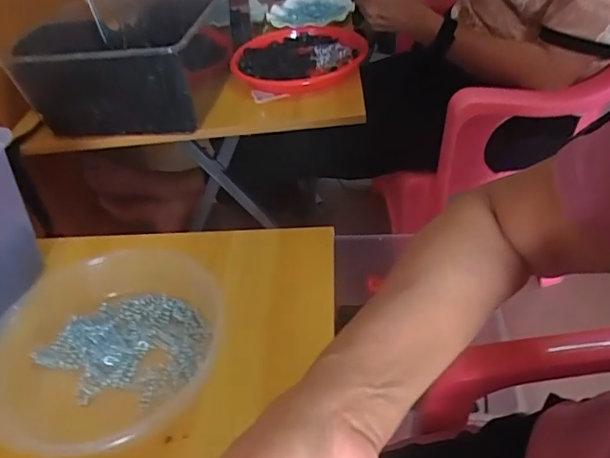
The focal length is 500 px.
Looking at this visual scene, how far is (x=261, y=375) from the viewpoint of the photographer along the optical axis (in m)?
0.54

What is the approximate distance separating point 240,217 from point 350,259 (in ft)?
1.88

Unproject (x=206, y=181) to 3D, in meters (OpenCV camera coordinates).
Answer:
(-0.206, -0.100, 1.054)

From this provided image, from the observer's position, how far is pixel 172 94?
74.4 cm

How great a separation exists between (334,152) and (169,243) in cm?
41.3

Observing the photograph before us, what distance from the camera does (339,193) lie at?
1.34m

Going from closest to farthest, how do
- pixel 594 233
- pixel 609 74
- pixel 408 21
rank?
pixel 594 233, pixel 609 74, pixel 408 21

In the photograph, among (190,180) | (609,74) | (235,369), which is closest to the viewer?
(235,369)

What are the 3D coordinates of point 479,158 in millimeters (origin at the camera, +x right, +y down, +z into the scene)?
(294, -118, 846)

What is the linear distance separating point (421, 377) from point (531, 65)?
62.8 cm

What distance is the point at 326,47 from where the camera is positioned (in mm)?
932

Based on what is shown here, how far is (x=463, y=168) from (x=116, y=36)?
2.448ft

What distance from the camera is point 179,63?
0.71m

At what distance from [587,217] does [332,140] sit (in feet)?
1.79

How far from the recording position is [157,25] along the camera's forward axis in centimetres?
106.6

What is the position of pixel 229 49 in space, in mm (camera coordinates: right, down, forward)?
(-151, -359, 1004)

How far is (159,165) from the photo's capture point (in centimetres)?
111.0

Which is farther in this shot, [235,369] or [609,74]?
[609,74]

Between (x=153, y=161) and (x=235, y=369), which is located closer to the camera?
(x=235, y=369)

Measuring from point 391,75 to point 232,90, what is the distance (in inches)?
10.71

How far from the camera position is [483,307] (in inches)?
13.81

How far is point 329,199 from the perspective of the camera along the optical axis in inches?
53.05
